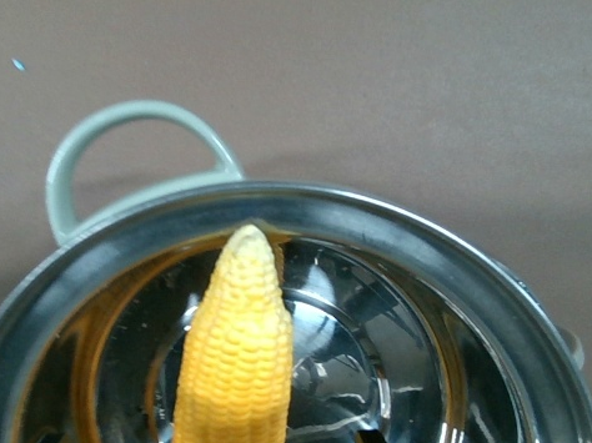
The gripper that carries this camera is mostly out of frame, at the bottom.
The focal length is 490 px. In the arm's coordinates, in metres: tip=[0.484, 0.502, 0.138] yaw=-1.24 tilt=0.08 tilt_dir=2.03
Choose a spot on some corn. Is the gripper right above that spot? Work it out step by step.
Corn: pixel (232, 384)
Going straight down, the gripper lands at: (217, 431)
Offset right in the picture: about 0.006 m
Offset up in the picture: about 0.018 m
Picture right, in the arm's axes = (cos(yaw), sin(yaw)) = (cos(-1.24), sin(-1.24)) = (0.325, -0.946)
Picture up, in the arm's axes = (-sin(yaw), cos(yaw)) = (0.946, 0.325)
Move = offset right * picture right + offset up * picture up = 0.006 * (0.325, -0.946) + 0.018 * (0.946, 0.325) = (0.019, 0.000) m
Target = tip + move = (0.484, 0.502) + (0.019, 0.000) = (0.503, 0.502) m
Distance to move = sqrt(0.019^2 + 0.000^2) = 0.019 m
Lined up (within 0.02 m)? 0.019 < 0.02, so yes
